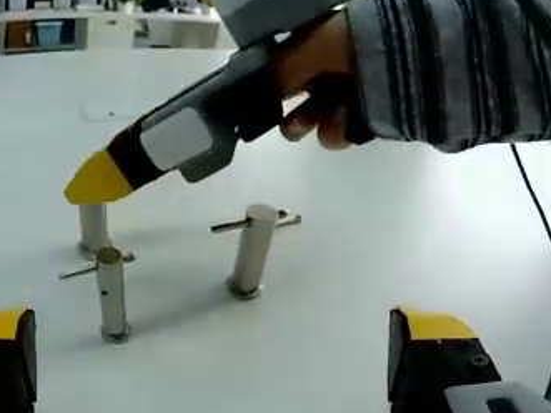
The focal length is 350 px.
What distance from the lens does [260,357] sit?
19.6 centimetres

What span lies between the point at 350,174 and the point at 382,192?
51 millimetres

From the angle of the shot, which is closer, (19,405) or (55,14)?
(19,405)

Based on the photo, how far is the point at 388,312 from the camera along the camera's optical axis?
0.25 metres

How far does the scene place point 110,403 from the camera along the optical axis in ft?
0.47

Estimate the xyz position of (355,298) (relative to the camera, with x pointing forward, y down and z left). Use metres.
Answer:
(0.255, 0.069, -0.061)

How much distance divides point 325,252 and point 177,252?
12.3 cm

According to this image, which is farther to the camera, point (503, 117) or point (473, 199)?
point (473, 199)

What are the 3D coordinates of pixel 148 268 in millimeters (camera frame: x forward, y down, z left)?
(234, 46, 87)

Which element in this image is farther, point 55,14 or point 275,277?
point 55,14

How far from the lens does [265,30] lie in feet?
0.47

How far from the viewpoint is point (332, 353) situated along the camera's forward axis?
209 mm

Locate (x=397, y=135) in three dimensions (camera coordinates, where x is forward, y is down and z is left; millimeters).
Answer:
(185, -37, -68)

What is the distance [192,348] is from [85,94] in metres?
0.51

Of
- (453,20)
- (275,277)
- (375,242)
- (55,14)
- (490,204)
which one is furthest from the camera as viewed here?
(55,14)

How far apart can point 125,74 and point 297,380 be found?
707mm

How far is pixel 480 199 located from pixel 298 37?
17.59 inches

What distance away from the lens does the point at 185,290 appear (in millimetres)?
226

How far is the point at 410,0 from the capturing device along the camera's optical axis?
0.15m

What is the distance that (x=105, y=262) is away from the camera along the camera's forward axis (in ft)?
0.48

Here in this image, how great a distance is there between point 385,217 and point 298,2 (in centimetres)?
27.6

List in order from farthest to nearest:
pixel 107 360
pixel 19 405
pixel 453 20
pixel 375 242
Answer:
pixel 375 242 > pixel 107 360 > pixel 453 20 > pixel 19 405

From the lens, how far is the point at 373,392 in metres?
0.19
